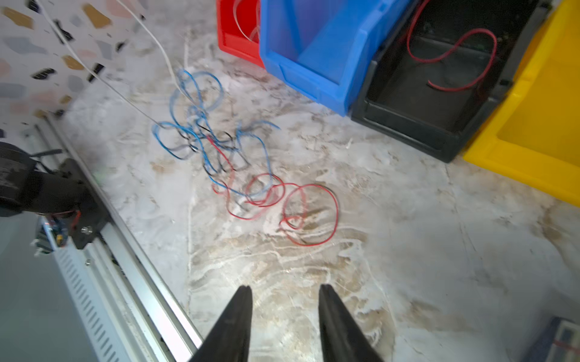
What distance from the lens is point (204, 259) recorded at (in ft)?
0.949

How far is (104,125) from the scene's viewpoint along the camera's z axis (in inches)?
17.45

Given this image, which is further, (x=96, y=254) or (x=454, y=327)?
(x=96, y=254)

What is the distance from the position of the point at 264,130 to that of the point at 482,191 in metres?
0.288

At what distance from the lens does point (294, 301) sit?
24.3 cm

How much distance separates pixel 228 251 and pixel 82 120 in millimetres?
490

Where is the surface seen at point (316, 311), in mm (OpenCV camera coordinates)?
(36, 142, 234)

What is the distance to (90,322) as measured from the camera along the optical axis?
0.305 meters

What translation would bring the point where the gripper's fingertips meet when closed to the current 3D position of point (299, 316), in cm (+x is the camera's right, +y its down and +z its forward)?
(1.6, 9.9, 14.1)

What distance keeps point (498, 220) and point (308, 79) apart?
26.1cm

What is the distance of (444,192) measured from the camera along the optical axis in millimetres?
236

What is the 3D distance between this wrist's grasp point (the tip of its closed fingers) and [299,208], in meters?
0.181

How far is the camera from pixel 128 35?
0.568 metres

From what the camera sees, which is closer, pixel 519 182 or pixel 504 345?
pixel 504 345

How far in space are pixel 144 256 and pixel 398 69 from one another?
0.467 m

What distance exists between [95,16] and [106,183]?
42.7 centimetres

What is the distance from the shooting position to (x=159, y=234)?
0.322 m

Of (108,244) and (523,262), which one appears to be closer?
(523,262)

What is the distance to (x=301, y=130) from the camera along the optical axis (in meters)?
0.311

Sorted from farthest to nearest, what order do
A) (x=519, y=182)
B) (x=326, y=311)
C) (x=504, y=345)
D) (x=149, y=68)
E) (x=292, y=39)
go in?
(x=149, y=68)
(x=292, y=39)
(x=519, y=182)
(x=504, y=345)
(x=326, y=311)

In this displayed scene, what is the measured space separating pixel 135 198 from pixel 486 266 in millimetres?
497

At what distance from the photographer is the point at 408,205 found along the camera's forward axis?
242 millimetres

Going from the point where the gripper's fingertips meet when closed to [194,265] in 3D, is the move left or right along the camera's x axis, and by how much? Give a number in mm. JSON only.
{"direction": "left", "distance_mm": 132}

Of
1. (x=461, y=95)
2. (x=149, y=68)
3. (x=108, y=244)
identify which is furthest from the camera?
(x=149, y=68)

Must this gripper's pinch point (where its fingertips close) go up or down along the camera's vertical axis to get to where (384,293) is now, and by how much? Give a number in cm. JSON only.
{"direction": "down", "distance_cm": 6.6}

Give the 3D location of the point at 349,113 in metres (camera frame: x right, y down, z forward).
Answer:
(0.093, -0.090, 0.296)

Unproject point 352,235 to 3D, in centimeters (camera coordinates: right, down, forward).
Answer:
(8.2, 6.4, 24.8)
